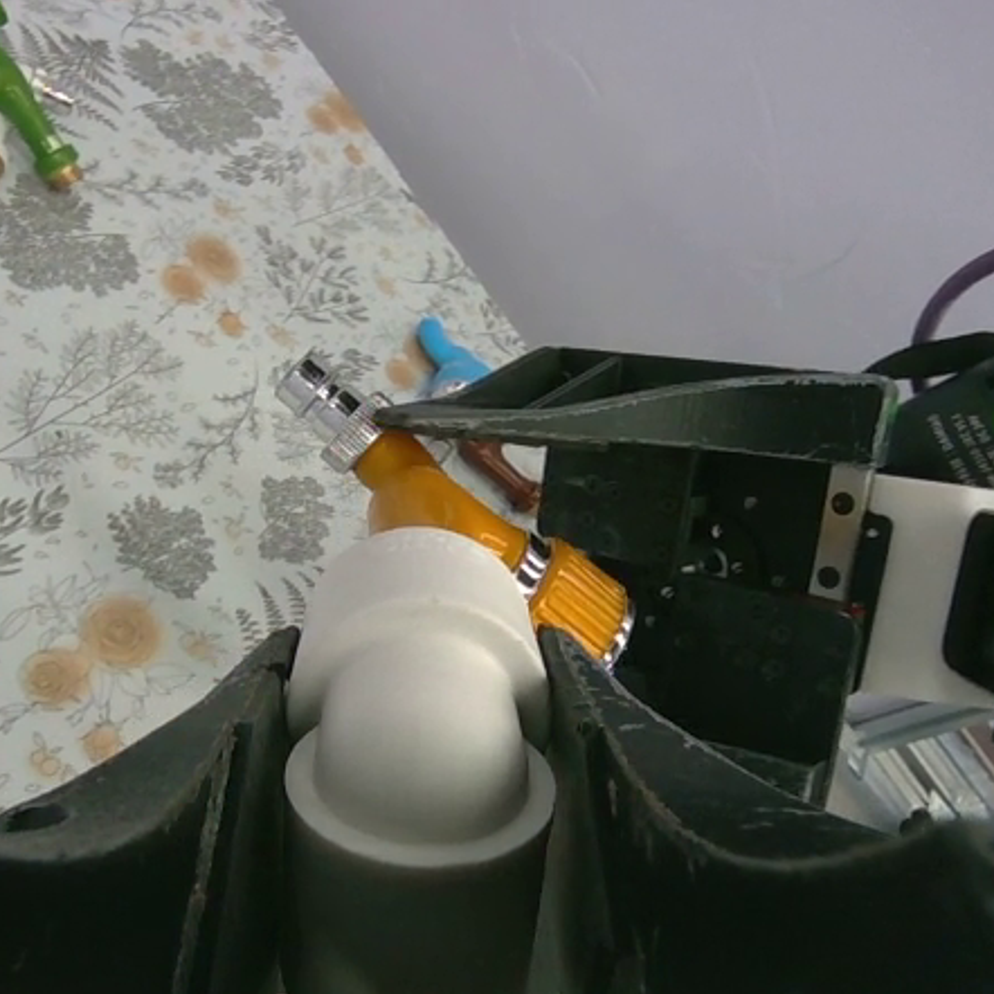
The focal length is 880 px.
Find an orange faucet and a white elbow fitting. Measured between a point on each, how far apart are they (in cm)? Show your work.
Orange faucet: pixel (572, 594), depth ≈ 20.7 cm
White elbow fitting: pixel (417, 700), depth ≈ 10.5 cm
Gap in the image plane ≈ 3.5 cm
Depth gap = 20.7 - 10.5 = 10.2 cm
Total distance = √(gap in the image plane² + depth gap²) = √(3.5² + 10.2²) = 10.8 cm
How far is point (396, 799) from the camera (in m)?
0.100
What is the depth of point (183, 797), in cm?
8.1
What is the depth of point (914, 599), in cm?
23.1
